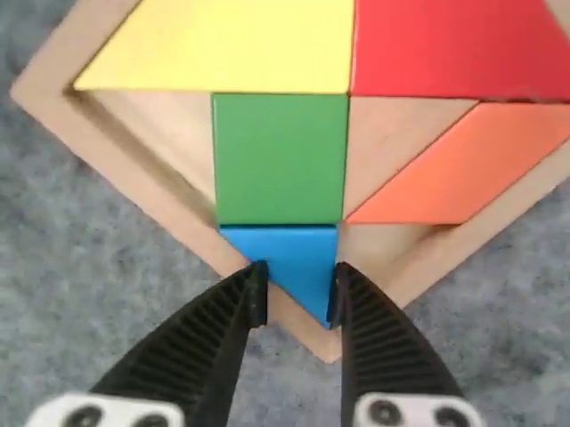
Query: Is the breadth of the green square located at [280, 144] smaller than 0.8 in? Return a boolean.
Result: False
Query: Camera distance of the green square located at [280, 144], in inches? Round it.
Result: Approx. 4 in.
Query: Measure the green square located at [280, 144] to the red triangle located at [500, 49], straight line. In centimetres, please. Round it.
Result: Approx. 6 cm.
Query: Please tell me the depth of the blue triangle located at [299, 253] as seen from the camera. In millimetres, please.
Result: Approx. 118 mm.
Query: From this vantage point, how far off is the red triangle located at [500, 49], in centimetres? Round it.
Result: Approx. 10 cm.
